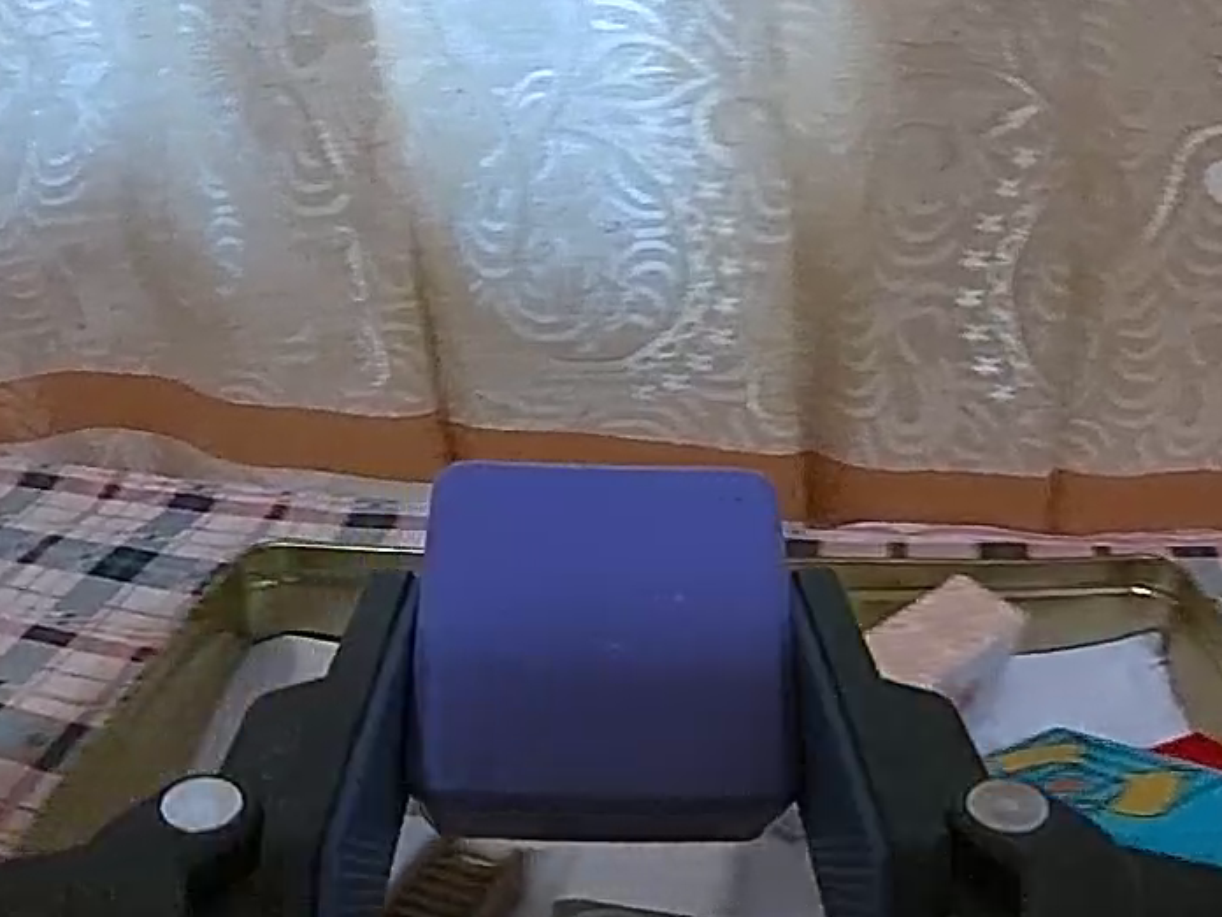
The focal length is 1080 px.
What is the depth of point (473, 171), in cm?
40.8
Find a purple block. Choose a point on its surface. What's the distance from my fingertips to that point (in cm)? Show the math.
Where the fingertips would meet: pixel (603, 618), depth ≈ 12.9 cm
Purple block: pixel (604, 666), depth ≈ 10.4 cm
Ahead = object depth - fingertip depth = 10.4 - 12.9 = -2.5 cm
Right of the fingertips ≈ 0.0 cm
Down from the fingertips ≈ -0.2 cm
Distance = √(ahead² + right² + down²) = √((-2.5)² + 0.0² + (-0.2)²) = 2.5 cm
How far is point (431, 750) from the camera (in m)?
0.100
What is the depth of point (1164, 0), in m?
0.330
